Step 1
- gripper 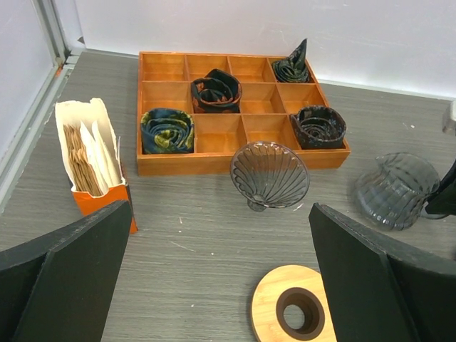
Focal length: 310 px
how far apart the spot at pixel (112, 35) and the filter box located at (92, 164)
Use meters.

0.398

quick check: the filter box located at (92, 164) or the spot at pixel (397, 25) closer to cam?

filter box located at (92, 164)

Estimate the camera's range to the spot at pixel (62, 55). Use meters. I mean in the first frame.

0.652

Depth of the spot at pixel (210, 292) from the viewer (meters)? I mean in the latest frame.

0.395

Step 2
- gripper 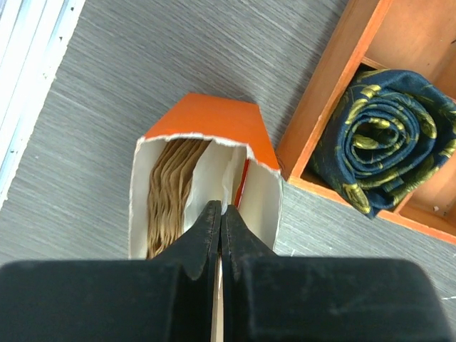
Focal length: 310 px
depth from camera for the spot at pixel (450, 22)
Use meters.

0.217

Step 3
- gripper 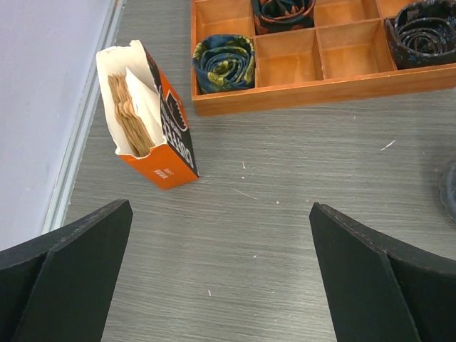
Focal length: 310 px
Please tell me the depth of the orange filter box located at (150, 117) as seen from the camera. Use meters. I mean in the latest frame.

0.324

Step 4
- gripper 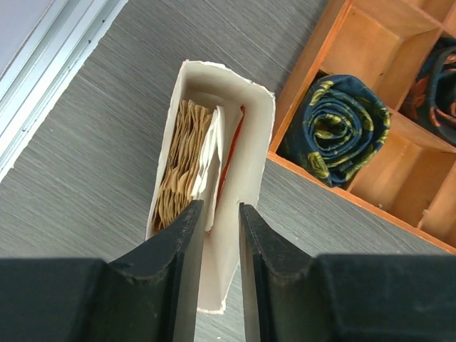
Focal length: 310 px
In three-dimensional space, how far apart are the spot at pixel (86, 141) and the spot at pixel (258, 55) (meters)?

0.181

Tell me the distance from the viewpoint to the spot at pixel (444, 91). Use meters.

0.279

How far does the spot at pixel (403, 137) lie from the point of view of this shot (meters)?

0.327

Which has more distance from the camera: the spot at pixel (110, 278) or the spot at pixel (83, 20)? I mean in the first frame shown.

spot at pixel (83, 20)

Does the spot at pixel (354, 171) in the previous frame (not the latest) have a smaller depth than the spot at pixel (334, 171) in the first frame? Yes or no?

Yes

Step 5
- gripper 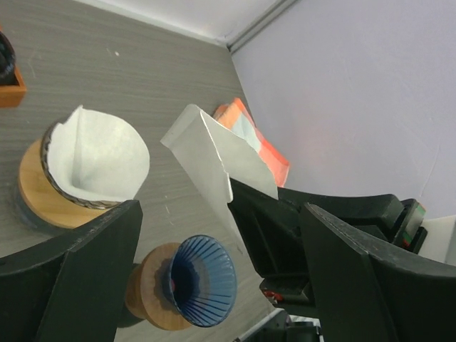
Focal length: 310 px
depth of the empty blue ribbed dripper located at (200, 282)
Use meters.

0.374

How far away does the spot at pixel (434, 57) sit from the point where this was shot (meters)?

0.648

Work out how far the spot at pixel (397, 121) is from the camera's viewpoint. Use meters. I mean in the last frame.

0.703

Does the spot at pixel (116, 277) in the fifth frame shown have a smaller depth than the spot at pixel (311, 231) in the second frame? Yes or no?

Yes

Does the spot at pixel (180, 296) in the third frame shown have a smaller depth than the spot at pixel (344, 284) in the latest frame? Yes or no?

No

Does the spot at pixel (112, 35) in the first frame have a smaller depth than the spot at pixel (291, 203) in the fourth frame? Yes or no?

No

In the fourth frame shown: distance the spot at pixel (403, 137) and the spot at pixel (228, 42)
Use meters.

0.209

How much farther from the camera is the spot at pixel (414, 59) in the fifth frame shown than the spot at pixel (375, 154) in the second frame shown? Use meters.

0.457

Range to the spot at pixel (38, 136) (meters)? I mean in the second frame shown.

0.233

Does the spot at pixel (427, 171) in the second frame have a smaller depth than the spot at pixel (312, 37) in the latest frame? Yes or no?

Yes

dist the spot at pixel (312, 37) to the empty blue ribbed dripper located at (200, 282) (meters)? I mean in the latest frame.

0.704

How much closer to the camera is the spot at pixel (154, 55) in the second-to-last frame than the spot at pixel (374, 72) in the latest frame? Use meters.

0.447

